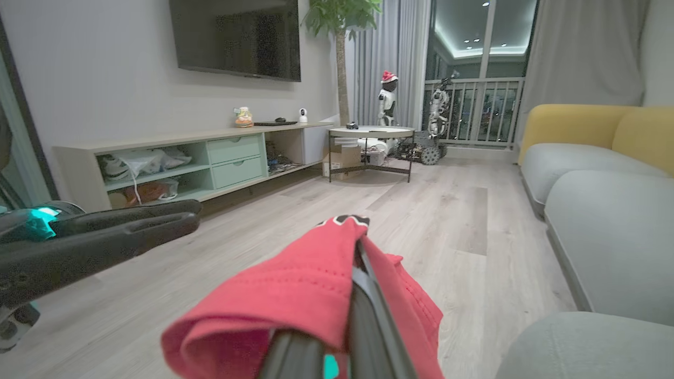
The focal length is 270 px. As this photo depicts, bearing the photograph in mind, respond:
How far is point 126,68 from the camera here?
1.463 meters

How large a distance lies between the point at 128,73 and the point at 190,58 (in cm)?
36.5

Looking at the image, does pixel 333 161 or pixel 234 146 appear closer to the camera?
pixel 234 146

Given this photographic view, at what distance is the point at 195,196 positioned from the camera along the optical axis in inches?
61.45

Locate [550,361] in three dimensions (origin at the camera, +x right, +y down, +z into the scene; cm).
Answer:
(28.1, 22.7, 34.5)

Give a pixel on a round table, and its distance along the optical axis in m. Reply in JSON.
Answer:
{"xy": [371, 132], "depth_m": 2.266}

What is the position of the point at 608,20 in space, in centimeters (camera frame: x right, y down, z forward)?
(268.3, -167.3, 254.6)

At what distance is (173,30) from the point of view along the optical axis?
1.579 metres

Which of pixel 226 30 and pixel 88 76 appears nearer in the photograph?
pixel 88 76

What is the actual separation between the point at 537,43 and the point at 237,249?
3680 mm

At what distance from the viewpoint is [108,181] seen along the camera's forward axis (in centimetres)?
128.4

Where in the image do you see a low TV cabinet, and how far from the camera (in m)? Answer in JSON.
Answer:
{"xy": [196, 159], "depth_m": 1.648}

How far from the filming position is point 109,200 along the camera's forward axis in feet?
4.207

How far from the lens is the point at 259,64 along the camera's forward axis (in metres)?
2.174

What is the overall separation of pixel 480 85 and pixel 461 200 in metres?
2.347

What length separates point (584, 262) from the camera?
86.2cm

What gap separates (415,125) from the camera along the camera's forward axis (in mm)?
3748

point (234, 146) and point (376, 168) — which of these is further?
point (376, 168)

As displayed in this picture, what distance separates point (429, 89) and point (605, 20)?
185.8 cm
